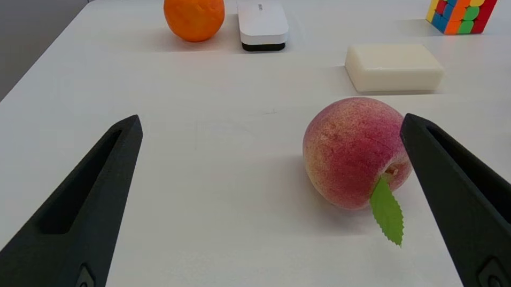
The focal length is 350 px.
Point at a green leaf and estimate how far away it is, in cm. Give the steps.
Pixel: (387, 211)
Opposite edges: (375, 188), (401, 241)
Size in pixels = √((401 - 375)² + (241 - 188)²) = 59 px
Real size ≈ 3.5 cm
Depth = focal length × real size / size in pixels = 350 × 3.5 / 59 = 20.8 cm
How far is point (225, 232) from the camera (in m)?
0.233
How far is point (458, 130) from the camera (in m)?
0.311
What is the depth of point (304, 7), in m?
0.542
